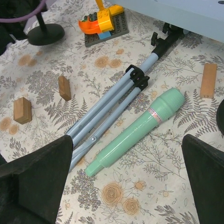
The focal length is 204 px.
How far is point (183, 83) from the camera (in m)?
0.433
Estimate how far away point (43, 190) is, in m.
0.098
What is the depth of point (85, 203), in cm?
38.0
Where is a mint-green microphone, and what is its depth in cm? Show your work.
Location: (138, 130)
Edge pixels: (92, 175), (180, 92)
Span in the image = √((180 - 92)² + (175 - 92)²) = 121 px
Real span ≈ 23.0 cm
Depth = focal length × real span / span in the image = 204 × 23.0 / 121 = 38.8 cm
